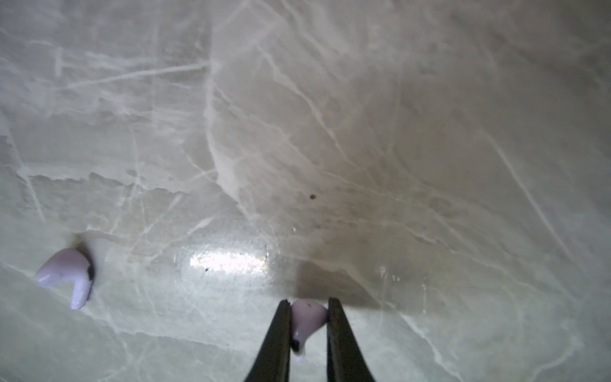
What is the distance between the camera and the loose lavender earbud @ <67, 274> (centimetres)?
10.1 cm
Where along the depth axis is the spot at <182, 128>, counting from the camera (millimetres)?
92 mm
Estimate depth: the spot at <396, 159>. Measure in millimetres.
88 mm
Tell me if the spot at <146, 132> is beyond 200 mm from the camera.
No
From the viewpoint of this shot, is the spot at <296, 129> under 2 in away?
No
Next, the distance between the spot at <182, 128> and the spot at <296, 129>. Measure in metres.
0.049 m
